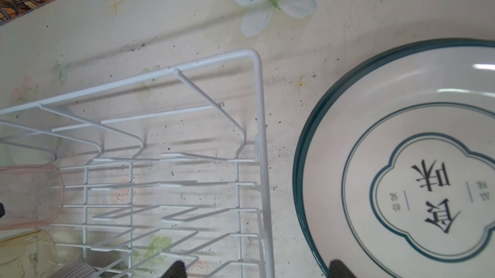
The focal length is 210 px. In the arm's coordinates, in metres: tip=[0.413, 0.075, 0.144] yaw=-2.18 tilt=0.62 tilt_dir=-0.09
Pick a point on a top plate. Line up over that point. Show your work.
Top plate: pixel (427, 187)
Where the gripper would land: (296, 212)
Error right in the picture ≈ 0.103 m
Error up in the picture ≈ 0.030 m
Picture right, in the arm's axes = (cos(yaw), sin(yaw)) = (cos(-2.18), sin(-2.18)) = (-0.572, -0.820)
Picture up, in the arm's axes = (-sin(yaw), cos(yaw)) = (0.820, -0.572)
Move = error right · picture right + error up · picture up = 0.103 · (-0.572, -0.820) + 0.030 · (0.820, -0.572) = (-0.034, -0.102) m
Target = tip + move = (0.413, 0.075) + (-0.034, -0.102) = (0.379, -0.027) m
Distance to move = √((-0.034)² + (-0.102)²) = 0.108 m
Lined up to begin with (within 0.02 m)? 0.108 ≥ 0.02, so no
